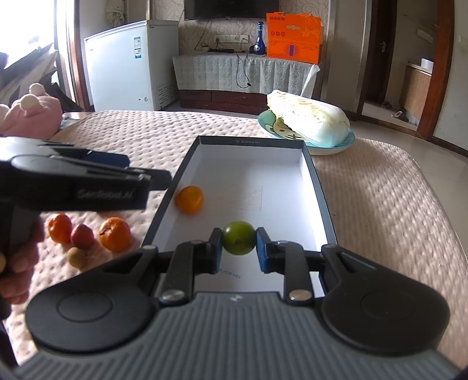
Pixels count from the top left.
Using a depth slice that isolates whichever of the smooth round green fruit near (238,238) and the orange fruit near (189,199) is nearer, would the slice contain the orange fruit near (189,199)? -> No
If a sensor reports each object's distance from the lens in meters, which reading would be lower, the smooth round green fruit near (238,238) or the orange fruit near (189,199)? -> The smooth round green fruit
